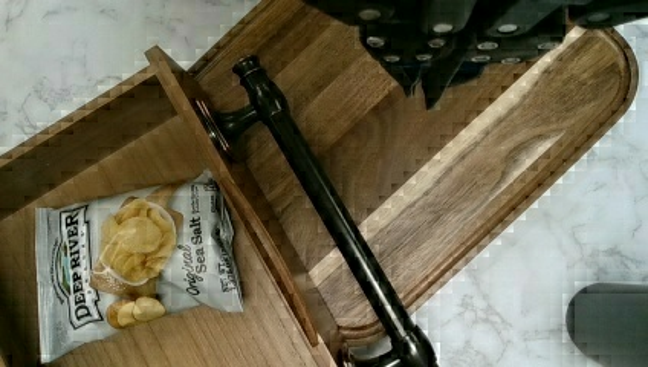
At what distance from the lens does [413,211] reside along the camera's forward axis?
0.43 metres

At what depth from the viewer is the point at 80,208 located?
0.41 meters

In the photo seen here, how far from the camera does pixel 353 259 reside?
0.36 m

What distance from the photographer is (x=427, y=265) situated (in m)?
0.43

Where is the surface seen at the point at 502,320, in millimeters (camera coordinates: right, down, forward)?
(155, 129, 429)

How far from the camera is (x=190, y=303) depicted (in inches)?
15.84

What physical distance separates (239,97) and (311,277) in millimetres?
183

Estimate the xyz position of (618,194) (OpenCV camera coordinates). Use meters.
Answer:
(0.264, 0.015, 0.434)

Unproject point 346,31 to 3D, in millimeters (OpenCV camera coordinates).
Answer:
(14, -142, 454)

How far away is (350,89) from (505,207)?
0.18 m

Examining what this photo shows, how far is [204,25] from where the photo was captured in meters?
0.47

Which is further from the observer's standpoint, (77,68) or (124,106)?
(77,68)

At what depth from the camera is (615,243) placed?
430mm

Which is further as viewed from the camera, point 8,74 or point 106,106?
point 8,74

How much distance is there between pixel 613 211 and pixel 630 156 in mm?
54

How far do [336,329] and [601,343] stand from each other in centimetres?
20.7

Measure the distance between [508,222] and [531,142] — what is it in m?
0.08

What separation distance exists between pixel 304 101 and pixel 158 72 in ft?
0.46

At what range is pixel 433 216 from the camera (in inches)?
16.99

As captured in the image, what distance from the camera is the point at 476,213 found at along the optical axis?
0.43 m
